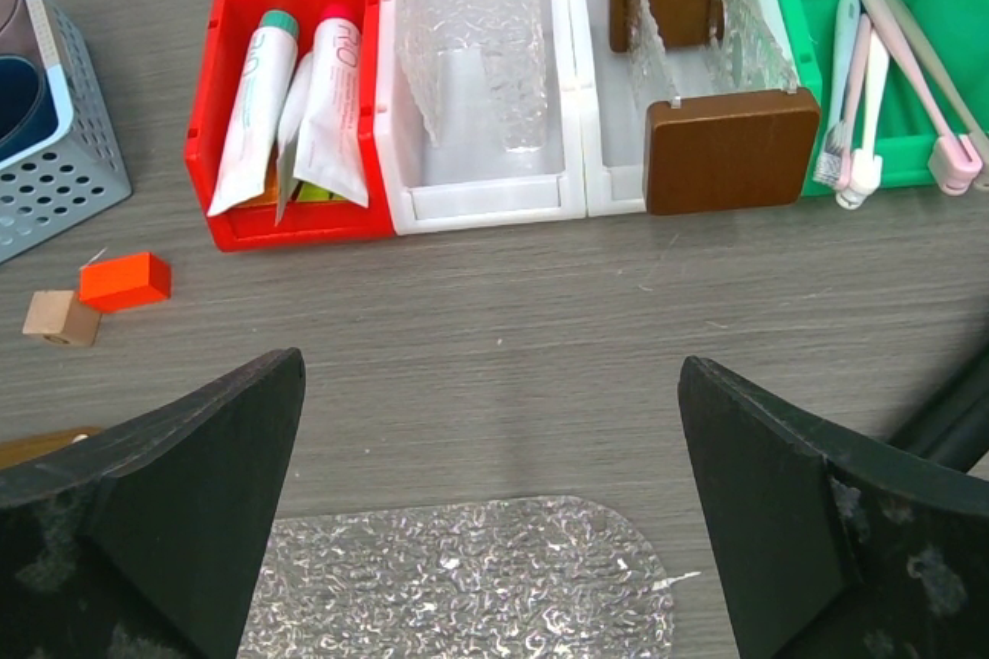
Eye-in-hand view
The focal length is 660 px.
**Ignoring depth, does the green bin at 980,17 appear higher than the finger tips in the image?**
Yes.

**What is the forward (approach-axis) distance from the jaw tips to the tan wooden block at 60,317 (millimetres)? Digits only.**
179

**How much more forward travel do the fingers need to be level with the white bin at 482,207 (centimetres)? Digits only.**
21.8

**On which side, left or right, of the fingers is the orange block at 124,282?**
left

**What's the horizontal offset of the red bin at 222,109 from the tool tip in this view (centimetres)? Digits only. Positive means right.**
-17.8

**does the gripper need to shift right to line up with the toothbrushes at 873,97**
Yes.

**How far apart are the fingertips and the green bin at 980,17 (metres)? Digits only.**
0.398

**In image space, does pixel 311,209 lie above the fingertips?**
Yes.

